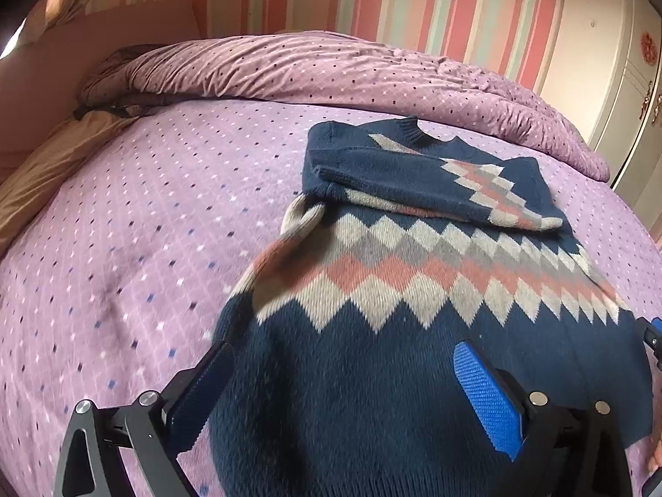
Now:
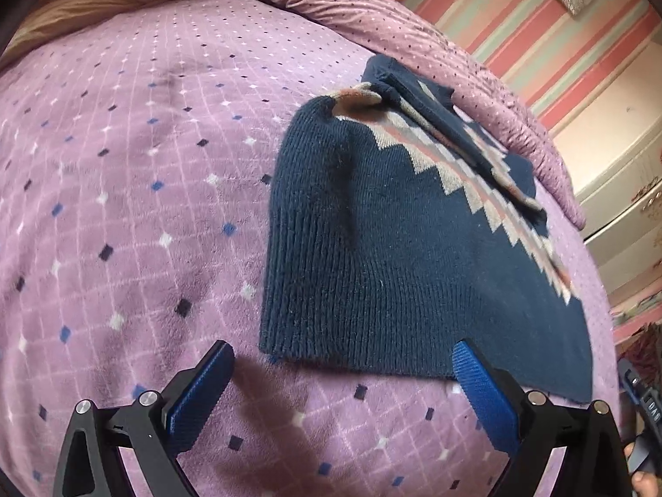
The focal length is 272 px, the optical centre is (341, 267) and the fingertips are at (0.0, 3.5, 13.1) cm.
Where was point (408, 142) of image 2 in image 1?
[363, 277]
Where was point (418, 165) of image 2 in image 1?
[376, 318]
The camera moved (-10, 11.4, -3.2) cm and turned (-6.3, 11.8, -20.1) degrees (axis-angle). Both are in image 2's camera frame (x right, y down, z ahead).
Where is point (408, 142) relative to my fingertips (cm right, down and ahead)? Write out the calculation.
In image 1: (363, 277)
Lens distortion: too large to triangulate
Depth ≈ 26.4 cm
Right of the camera ≈ 7.2 cm
Down from the camera ≈ -13.4 cm
From the fingertips = (right, down, depth) - fingertips = (7.2, -13.4, 26.4) - (0.0, 3.5, 13.1) = (7.2, -16.9, 13.3) cm
Between the fingers? no
